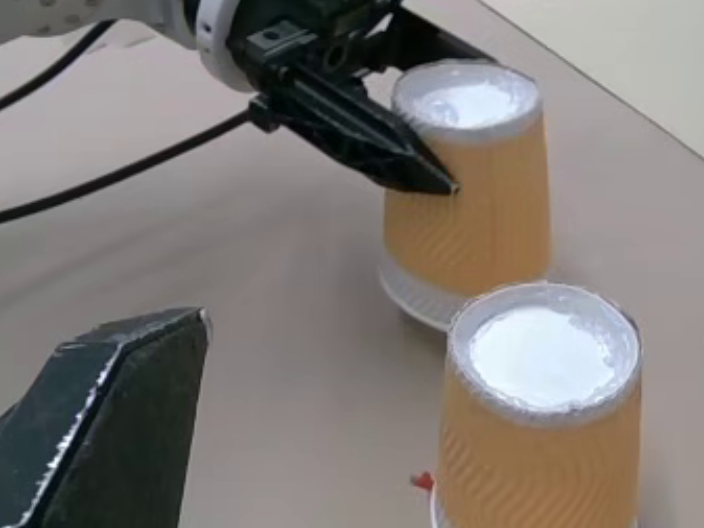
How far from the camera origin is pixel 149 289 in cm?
37.9

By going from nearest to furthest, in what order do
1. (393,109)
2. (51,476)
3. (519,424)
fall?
(51,476) < (519,424) < (393,109)

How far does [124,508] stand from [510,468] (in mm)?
162

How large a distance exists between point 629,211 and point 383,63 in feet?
0.471

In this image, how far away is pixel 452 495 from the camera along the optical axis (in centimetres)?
24.4

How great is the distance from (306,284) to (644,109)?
0.784ft

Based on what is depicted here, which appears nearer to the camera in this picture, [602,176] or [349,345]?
[349,345]

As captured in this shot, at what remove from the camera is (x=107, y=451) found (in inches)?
2.71

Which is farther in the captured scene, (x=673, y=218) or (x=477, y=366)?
(x=673, y=218)

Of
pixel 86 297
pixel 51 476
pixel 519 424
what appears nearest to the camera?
pixel 51 476

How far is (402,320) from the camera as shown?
34.8 centimetres

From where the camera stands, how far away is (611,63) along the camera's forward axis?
0.524 meters

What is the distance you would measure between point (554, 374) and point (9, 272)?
282mm

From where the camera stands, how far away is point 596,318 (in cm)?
23.0

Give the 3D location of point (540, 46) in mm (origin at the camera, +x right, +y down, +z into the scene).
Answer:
(126, -145, 552)

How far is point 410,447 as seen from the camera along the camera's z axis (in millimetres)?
297

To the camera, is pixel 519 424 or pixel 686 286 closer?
pixel 519 424

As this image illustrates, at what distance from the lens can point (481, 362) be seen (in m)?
0.222

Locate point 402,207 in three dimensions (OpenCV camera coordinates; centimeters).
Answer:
(1.9, -2.1, 31.0)

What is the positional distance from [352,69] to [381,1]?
0.028 meters

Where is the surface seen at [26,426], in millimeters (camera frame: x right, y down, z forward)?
(-26, 13, 67)

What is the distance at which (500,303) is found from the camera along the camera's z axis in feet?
0.779
